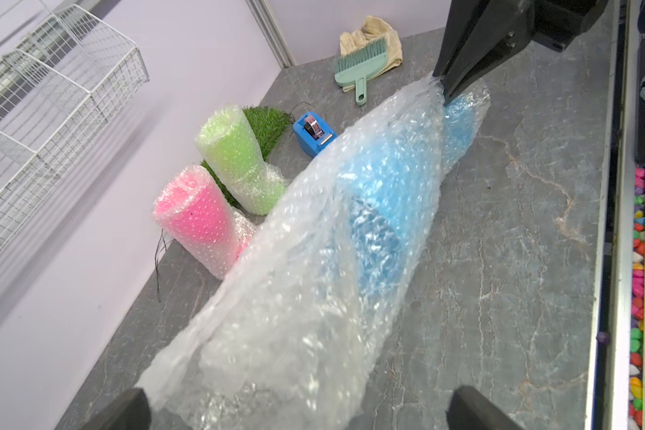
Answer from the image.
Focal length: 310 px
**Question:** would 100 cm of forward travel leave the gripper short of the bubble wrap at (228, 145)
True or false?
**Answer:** False.

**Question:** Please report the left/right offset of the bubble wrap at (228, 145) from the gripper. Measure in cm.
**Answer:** left by 9.8

